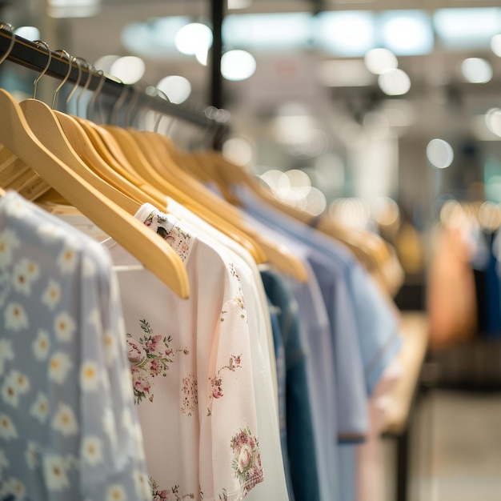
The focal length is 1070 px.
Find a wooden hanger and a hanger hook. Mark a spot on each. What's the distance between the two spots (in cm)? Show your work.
Wooden hanger: pixel (346, 236), depth ≈ 161.3 cm
Hanger hook: pixel (64, 79), depth ≈ 114.0 cm
Gap across the image ≈ 37.9 cm
Depth gap = 161.3 - 114.0 = 47.3 cm
Distance = sqrt(gap across the image^2 + depth gap^2) = sqrt(37.9^2 + 47.3^2) = 60.6 cm
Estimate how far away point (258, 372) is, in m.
1.11
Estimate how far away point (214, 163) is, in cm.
152.2
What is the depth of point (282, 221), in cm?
153.6
